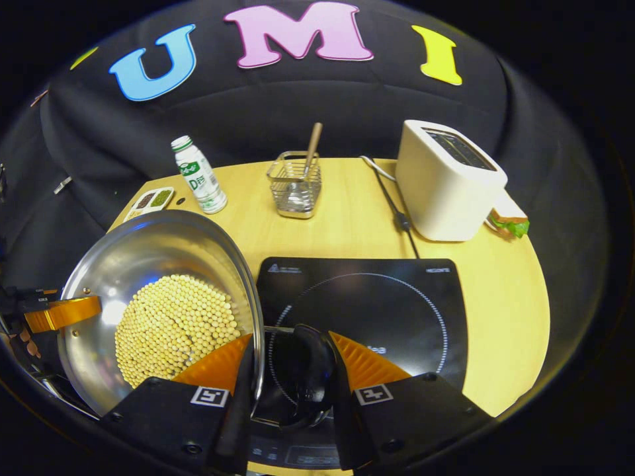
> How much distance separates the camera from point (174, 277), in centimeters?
19.7 cm
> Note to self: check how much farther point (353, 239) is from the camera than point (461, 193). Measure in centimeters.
12.1 cm
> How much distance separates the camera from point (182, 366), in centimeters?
13.2 cm
